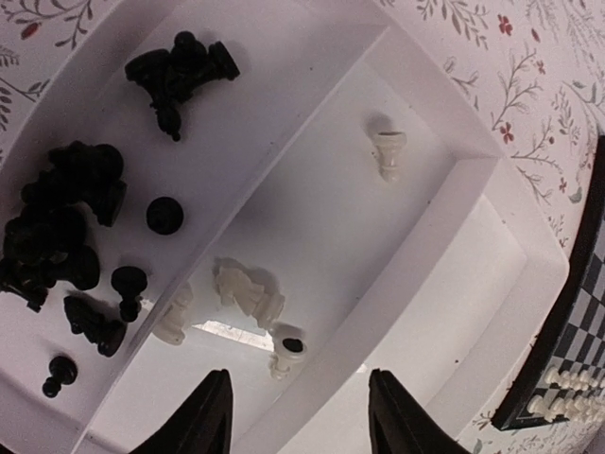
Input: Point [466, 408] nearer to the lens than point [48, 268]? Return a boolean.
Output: false
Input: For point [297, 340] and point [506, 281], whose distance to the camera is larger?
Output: That's point [506, 281].
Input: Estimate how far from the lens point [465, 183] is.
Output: Close to 0.143 meters.
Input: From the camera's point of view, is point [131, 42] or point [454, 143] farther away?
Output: Point [454, 143] is further.
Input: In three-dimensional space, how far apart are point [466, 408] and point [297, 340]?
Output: Best guess: 0.120 meters.
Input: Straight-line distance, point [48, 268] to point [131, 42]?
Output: 0.100 meters or so.
